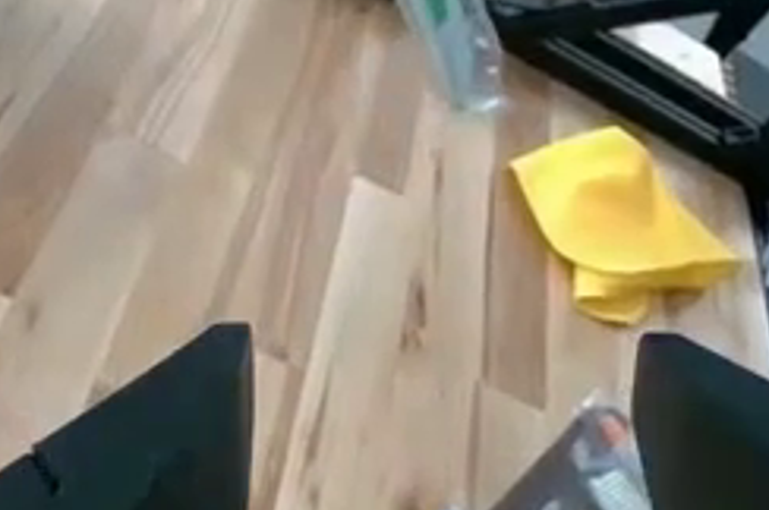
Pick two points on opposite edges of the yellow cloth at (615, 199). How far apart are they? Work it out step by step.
Actual size ≈ 10.8 cm
Edge pixels: (584, 136), (660, 288)
Apparent size = √((660 - 584)² + (288 - 136)²) = 170 px
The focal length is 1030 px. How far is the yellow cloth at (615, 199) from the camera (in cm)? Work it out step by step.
Distance = focal length · actual size / apparent size = 1030 · 10.8 / 170 = 65.4 cm
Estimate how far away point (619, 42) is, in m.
0.79
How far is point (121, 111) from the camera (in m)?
0.52
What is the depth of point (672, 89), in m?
0.81
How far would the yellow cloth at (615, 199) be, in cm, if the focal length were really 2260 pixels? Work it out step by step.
Distance = focal length · actual size / apparent size = 2260 · 10.8 / 170 = 143.6 cm
